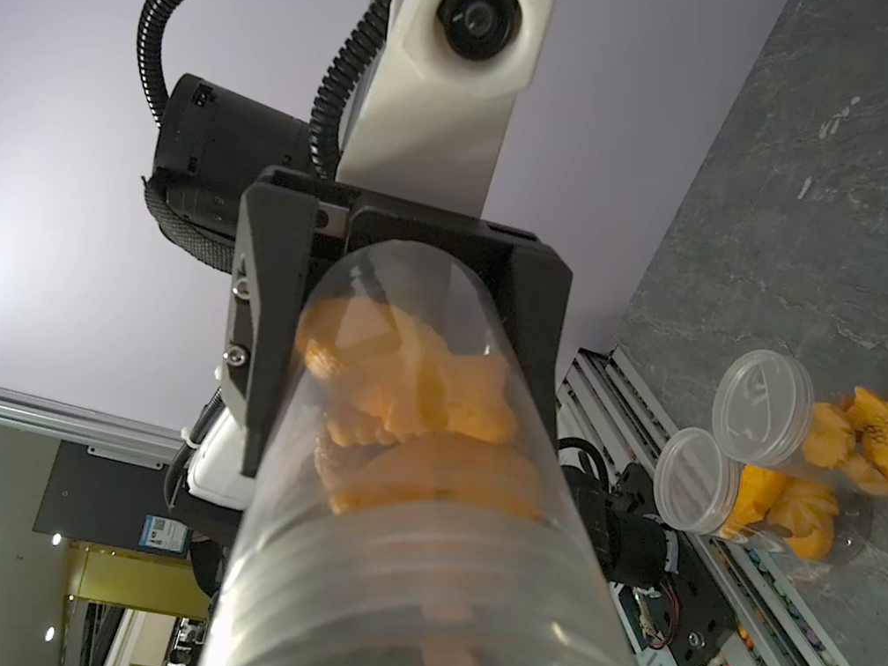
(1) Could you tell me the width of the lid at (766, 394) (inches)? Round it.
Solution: Around 2 inches.
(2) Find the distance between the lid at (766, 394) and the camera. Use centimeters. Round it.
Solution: Around 35 centimeters.
